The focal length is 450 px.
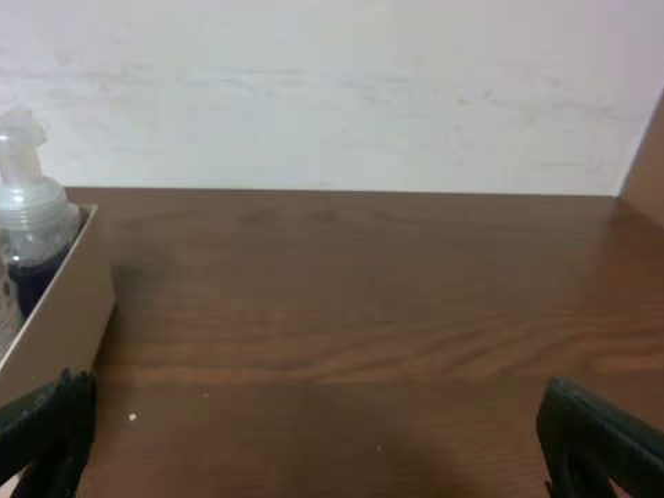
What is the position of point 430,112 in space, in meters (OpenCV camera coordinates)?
(0.130, -0.179, 0.595)

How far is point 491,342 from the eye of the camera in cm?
38.2

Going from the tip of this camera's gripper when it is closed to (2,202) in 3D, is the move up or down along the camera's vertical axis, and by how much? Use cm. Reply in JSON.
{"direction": "up", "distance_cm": 6.2}

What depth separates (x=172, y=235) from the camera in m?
0.488

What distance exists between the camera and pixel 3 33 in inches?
18.94

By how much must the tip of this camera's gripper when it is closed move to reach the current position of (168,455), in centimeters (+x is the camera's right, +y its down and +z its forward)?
(-9.5, 9.0, 17.1)

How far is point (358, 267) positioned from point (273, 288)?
94 millimetres

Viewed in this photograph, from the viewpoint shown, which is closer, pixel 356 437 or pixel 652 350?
pixel 356 437

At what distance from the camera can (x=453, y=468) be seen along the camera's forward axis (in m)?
0.277

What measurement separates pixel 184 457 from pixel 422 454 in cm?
14.6

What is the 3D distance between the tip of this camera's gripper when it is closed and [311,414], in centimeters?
22.1

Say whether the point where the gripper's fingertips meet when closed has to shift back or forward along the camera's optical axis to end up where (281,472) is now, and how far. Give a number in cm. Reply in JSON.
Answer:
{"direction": "forward", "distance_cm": 16.9}

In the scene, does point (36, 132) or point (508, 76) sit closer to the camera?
point (36, 132)

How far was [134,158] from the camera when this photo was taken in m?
0.573

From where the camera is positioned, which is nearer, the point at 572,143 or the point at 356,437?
the point at 356,437

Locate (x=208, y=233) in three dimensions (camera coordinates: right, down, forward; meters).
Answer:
(-0.140, -0.018, 0.501)

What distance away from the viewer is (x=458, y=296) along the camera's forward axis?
1.424 feet

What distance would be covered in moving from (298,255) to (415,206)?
207 millimetres

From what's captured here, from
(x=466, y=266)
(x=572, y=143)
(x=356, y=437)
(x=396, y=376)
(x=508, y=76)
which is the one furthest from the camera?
(x=572, y=143)

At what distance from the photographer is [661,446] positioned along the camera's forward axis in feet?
0.222

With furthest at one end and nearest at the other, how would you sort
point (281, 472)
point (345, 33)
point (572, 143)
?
point (572, 143)
point (345, 33)
point (281, 472)

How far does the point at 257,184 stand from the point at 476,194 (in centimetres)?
31.6

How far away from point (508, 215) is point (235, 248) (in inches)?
14.33

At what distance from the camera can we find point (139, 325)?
361 mm

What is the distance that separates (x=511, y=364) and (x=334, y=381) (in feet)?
0.472

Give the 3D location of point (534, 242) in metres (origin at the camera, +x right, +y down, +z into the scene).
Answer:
(0.242, -0.007, 0.545)

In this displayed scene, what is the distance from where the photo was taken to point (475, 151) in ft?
2.070
